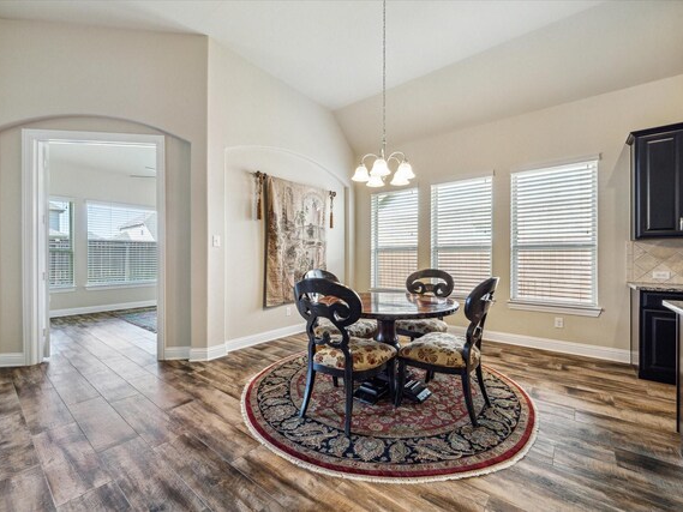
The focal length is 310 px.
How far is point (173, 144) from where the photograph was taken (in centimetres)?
335

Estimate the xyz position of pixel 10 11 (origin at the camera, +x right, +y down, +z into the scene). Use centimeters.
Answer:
(-311, -230, 288)

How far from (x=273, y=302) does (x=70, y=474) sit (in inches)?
104

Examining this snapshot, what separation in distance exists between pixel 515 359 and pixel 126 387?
3.81m

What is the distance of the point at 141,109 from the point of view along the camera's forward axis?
10.5 ft

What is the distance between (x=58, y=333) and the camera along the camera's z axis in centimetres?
441

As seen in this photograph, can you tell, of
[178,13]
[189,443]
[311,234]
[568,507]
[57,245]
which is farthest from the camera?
[57,245]

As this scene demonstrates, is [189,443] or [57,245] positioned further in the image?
[57,245]

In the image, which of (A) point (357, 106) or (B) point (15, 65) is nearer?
(B) point (15, 65)

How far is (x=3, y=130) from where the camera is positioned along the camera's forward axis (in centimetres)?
305

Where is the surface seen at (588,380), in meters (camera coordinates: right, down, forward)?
(2.23, 1.13, 2.84)

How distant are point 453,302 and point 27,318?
13.5 ft

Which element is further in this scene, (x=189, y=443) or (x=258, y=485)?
(x=189, y=443)

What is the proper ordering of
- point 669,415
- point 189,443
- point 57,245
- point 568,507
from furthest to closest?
point 57,245 → point 669,415 → point 189,443 → point 568,507

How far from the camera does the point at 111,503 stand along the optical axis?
1408 millimetres

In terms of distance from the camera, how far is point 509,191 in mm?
3981

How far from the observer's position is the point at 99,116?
3.15m

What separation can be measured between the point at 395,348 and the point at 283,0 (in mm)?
3169

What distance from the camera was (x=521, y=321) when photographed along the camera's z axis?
3944 mm

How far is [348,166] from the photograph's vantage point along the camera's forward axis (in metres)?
5.39

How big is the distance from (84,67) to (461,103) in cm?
424

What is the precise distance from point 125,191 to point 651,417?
335 inches

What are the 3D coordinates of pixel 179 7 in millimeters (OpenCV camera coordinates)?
(-1511, -2315, 2880)
